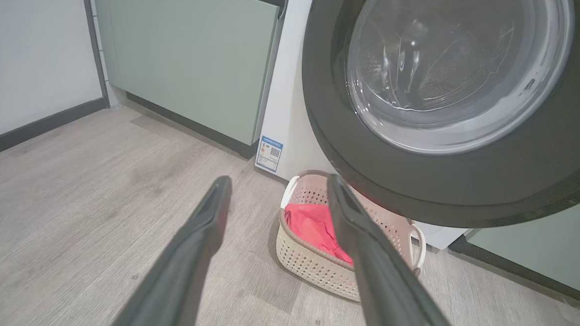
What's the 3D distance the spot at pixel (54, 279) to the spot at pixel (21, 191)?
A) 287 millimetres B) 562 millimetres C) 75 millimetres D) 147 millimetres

A

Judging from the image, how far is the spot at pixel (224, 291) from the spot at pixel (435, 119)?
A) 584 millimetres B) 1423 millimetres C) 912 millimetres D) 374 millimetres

A

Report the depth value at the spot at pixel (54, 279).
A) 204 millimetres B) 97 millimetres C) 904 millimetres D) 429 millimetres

D

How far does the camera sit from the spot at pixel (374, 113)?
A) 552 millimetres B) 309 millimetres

A

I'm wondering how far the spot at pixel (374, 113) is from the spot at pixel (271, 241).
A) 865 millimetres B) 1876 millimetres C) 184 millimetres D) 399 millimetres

D

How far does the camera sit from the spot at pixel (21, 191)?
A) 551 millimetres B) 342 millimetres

A

